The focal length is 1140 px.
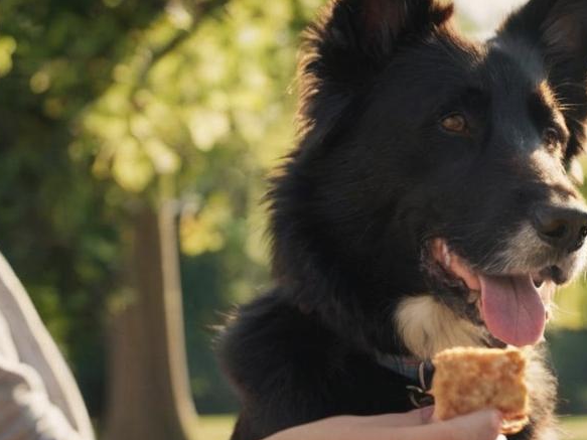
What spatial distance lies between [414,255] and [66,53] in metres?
8.37

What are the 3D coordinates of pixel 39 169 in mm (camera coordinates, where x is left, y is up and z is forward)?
(3043, 599, 14063)

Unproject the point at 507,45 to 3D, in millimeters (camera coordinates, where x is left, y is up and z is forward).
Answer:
(-725, 589, 3855)

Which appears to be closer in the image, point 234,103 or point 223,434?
point 234,103

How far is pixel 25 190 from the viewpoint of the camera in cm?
1537

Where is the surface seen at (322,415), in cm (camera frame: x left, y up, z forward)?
(-8, -54, 313)

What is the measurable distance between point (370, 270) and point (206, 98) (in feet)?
32.5

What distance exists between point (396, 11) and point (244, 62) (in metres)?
10.3

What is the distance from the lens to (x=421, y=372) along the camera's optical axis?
3.15 m

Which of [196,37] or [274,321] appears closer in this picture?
[274,321]

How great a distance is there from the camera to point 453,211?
3.50 meters

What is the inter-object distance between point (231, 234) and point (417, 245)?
43009 mm

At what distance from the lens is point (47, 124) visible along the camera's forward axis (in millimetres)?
13985

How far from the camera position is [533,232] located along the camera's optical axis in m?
3.29

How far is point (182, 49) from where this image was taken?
13.2m

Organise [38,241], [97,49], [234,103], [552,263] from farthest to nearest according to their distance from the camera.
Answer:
[38,241] → [234,103] → [97,49] → [552,263]

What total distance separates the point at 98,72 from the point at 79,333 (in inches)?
376

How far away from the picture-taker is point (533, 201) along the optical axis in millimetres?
3315

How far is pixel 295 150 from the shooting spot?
12.8 feet

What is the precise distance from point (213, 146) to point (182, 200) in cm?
673

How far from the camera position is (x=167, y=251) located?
1777 centimetres

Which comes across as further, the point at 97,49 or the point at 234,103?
the point at 234,103

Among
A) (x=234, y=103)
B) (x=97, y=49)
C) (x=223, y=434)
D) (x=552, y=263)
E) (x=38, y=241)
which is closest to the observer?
(x=552, y=263)
